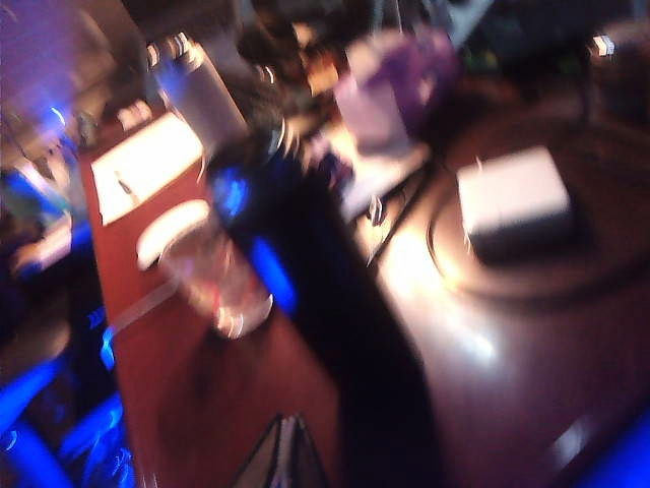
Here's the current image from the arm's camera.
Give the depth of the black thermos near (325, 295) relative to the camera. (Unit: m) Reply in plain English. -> Along the camera's viewing axis, the black thermos near (325, 295) is 0.254 m out.
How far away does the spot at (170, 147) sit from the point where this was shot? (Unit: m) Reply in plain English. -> The spot at (170, 147) lies at roughly 0.895 m from the camera.
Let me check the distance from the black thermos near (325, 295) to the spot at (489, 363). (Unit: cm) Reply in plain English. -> Between the black thermos near (325, 295) and the spot at (489, 363), the distance is 13.1 cm.
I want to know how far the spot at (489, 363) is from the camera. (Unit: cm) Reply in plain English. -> From the lens, the spot at (489, 363) is about 30.8 cm away.
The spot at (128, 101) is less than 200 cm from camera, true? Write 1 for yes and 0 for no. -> 1
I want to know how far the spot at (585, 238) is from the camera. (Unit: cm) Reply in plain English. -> In this image, the depth of the spot at (585, 238) is roughly 34.8 cm.
